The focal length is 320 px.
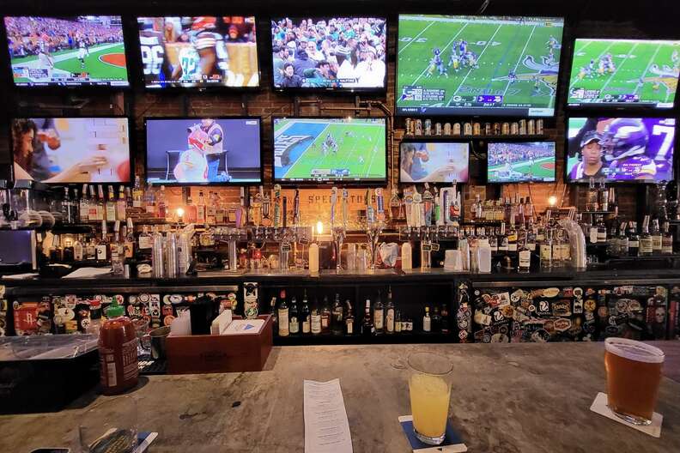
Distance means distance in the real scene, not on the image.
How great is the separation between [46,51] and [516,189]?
5.47m

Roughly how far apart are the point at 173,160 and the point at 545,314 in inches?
160

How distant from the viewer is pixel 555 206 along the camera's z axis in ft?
12.8

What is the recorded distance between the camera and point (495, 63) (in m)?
3.51

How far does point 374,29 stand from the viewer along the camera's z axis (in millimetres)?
3346

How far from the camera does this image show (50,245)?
3.34m

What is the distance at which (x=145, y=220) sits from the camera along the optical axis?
370 cm

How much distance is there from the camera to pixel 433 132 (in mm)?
3648

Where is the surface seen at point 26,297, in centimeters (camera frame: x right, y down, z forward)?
(-286, 64, 290)

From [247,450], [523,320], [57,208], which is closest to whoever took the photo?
[247,450]

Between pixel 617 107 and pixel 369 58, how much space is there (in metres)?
2.93

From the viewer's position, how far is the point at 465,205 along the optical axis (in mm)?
3838

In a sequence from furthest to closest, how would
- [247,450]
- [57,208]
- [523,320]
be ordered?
[57,208] > [523,320] > [247,450]

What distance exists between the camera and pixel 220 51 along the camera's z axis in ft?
11.1

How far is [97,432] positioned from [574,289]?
3.48 m

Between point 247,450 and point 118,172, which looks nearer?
point 247,450

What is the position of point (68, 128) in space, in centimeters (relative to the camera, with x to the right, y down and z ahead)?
(-296, -107, 347)

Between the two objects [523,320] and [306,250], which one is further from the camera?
[306,250]

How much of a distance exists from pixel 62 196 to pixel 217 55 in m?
2.33

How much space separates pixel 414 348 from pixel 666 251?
3.89m

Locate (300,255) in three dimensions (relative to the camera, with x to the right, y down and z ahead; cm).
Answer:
(-45, 33, 363)

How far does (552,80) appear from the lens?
3.57m

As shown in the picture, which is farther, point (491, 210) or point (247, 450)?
point (491, 210)
